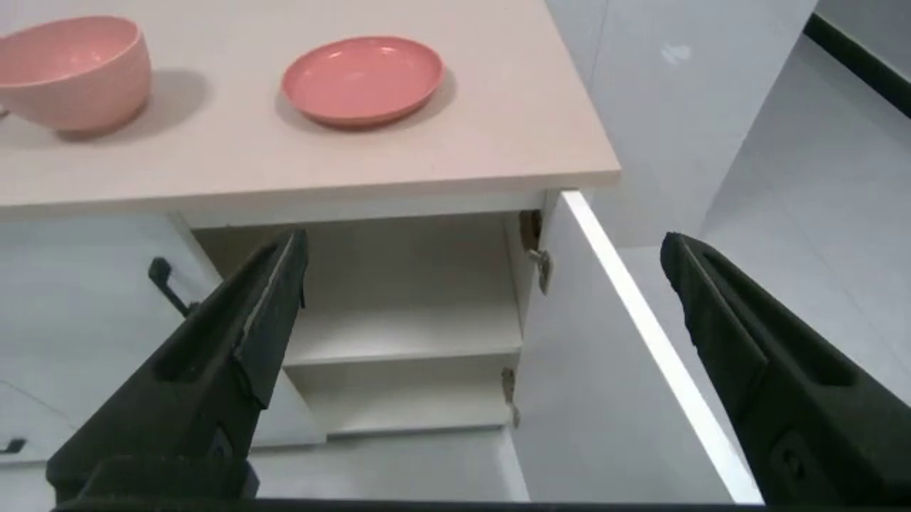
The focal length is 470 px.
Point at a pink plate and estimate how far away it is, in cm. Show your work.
Location: (365, 78)
Endpoints: (282, 81), (440, 81)
Apparent size = 440 − 282 = 158 px
Real size ≈ 17.0 cm
Distance = focal length × real size / apparent size = 470 × 17.0 / 158 = 50.6 cm
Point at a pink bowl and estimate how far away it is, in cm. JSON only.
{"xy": [74, 57], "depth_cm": 49.3}
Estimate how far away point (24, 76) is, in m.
0.469
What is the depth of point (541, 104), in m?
0.511
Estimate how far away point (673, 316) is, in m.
1.276
